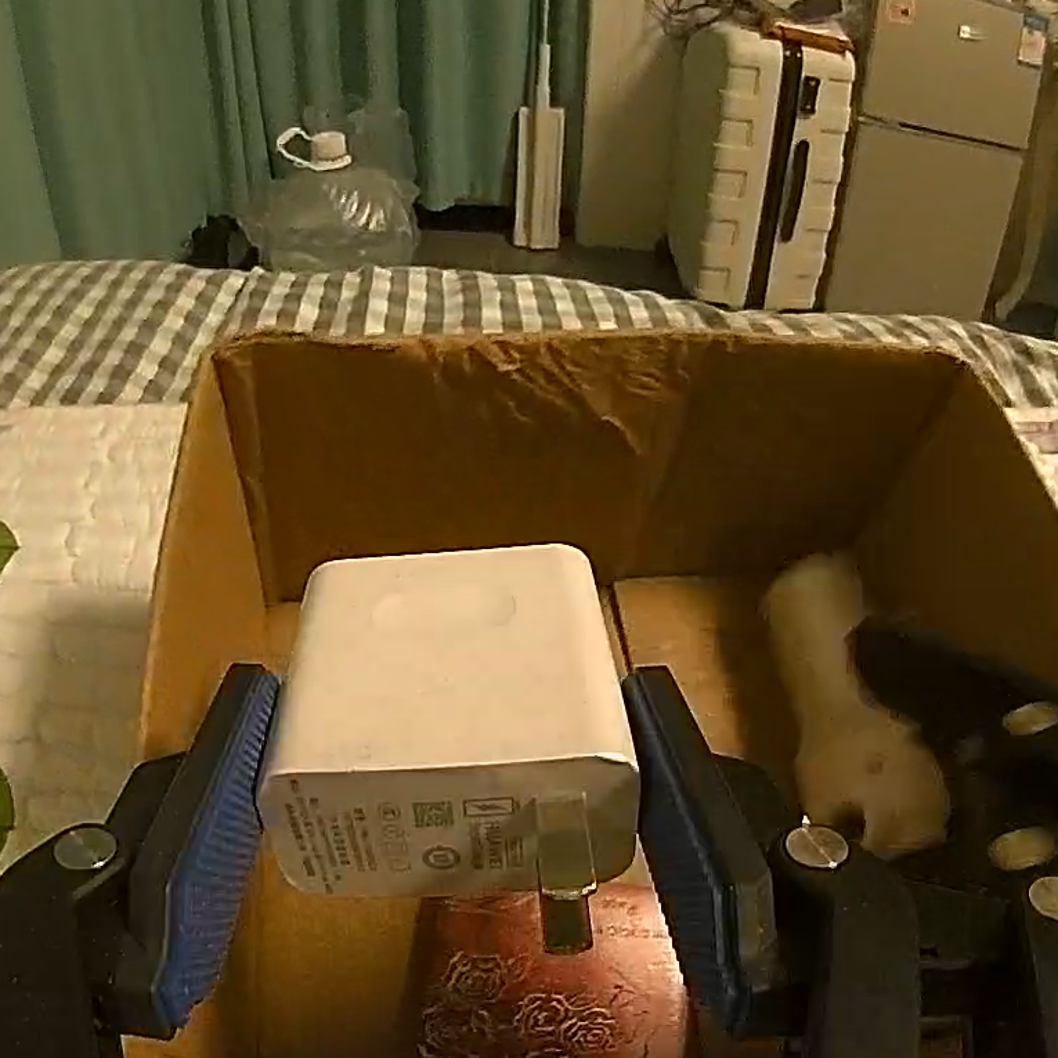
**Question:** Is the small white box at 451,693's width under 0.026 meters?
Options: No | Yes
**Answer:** No

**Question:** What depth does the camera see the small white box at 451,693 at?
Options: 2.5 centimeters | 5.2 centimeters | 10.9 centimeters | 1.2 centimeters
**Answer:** 10.9 centimeters

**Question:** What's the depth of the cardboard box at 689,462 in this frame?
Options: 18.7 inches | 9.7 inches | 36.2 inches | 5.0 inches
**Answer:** 9.7 inches

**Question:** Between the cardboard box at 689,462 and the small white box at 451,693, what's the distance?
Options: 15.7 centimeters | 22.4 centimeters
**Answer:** 15.7 centimeters

